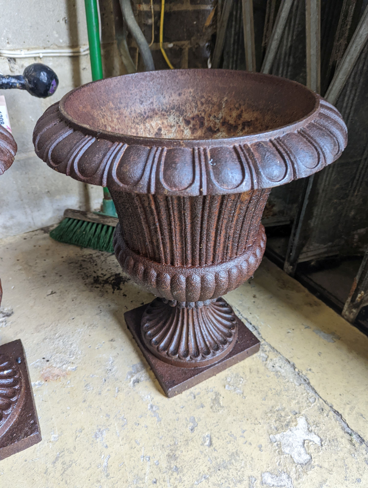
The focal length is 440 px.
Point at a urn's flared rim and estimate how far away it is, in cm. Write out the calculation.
Pixel: (189, 154)
Edge pixels: (35, 142), (346, 137)
Span in pixels = √((346 − 35)² + (142 − 137)²) = 311 px
True span ≈ 37.6 cm
Distance = focal length × true span ÷ span in pixels = 440 × 37.6 ÷ 311 = 53.2 cm
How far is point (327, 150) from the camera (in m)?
0.556
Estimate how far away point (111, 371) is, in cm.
81.3
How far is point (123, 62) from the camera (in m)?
1.063
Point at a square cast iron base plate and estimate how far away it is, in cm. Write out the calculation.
Pixel: (186, 374)
Edge pixels: (143, 355), (257, 352)
Span in pixels = √((257 − 143)² + (355 − 352)²) = 114 px
True span ≈ 20.7 cm
Distance = focal length × true span ÷ span in pixels = 440 × 20.7 ÷ 114 = 79.9 cm
